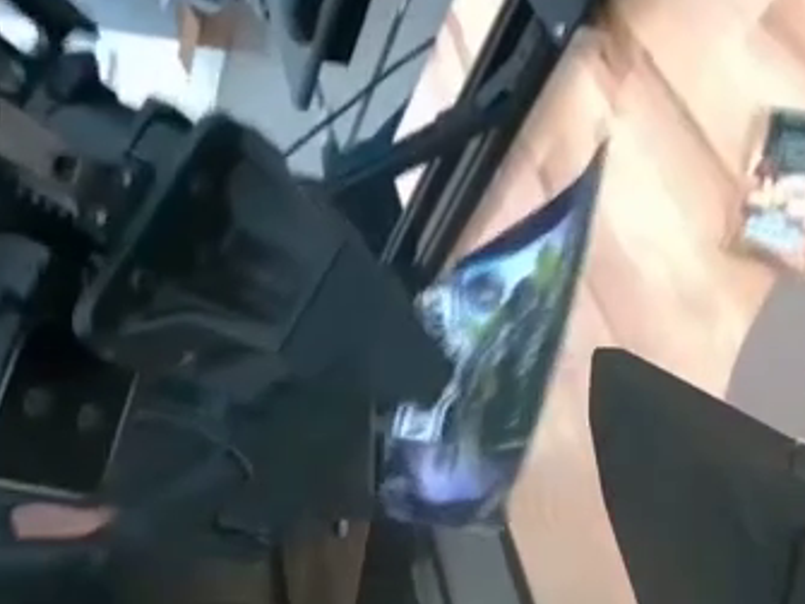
Q1. Looking at this frame, how far are the fingertips from the sachet seen at (493, 352)?
A1. ~0.040 m

